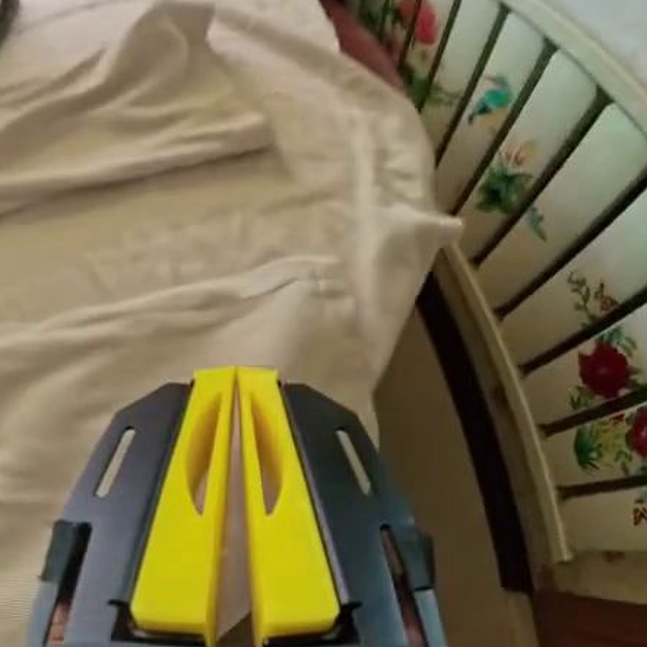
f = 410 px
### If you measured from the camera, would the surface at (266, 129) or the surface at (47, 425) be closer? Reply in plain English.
Pretty sure it's the surface at (47, 425).

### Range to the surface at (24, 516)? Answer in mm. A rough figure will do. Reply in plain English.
The depth is 168 mm.

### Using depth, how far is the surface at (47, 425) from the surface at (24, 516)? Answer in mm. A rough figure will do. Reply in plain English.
~56 mm

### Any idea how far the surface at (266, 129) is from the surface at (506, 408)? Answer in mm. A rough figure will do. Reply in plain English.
Estimated: 862 mm.

